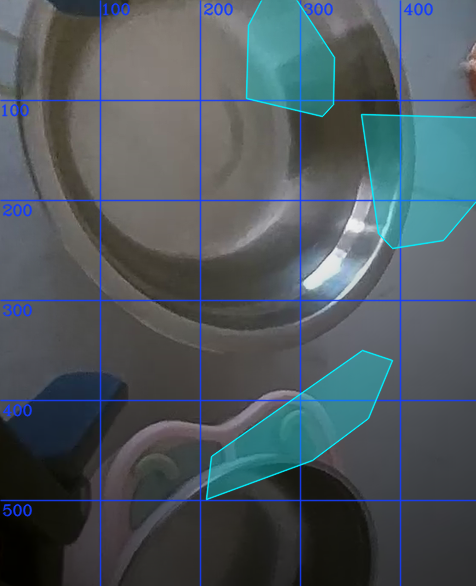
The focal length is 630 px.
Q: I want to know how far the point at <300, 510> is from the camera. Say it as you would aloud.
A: Twenty-seven centimetres
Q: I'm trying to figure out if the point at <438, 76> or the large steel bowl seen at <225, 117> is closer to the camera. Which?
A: The large steel bowl seen at <225, 117>
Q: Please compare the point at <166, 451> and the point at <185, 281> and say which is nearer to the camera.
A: The point at <166, 451>
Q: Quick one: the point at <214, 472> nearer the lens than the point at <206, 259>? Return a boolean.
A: True
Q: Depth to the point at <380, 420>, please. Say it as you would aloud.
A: Thirty-seven centimetres
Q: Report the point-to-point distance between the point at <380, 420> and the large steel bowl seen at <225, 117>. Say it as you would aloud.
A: Twenty centimetres
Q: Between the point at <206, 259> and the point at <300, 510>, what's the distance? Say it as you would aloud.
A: Twelve centimetres
